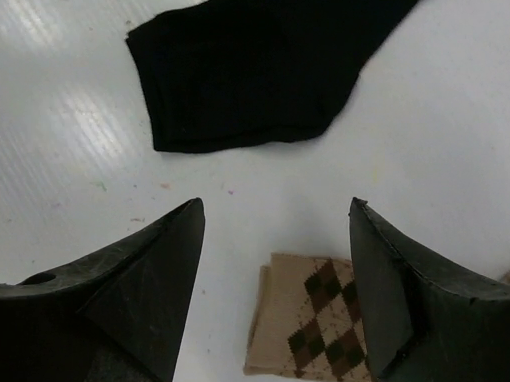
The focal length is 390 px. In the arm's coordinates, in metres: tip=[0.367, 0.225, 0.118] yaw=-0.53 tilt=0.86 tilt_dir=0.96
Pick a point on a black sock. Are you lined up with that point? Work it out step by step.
Black sock: at (257, 65)
Spot straight below the gripper: (268, 186)
Gap right in the picture ≈ -0.007 m
Gap up in the picture ≈ 0.073 m
Picture right, in the arm's axes = (cos(yaw), sin(yaw)) = (cos(-0.53), sin(-0.53)) = (0.863, -0.506)
Picture up, in the arm's axes = (-sin(yaw), cos(yaw)) = (0.506, 0.863)
Move = gap right × picture right + gap up × picture up = -0.007 × (0.863, -0.506) + 0.073 × (0.506, 0.863) = (0.031, 0.067) m
Goal = tip + move = (0.367, 0.225) + (0.031, 0.067) = (0.398, 0.292) m
Distance to move = √(0.031² + 0.067²) = 0.074 m
Lined up (within 0.02 m)? 0.074 ≥ 0.02, so no
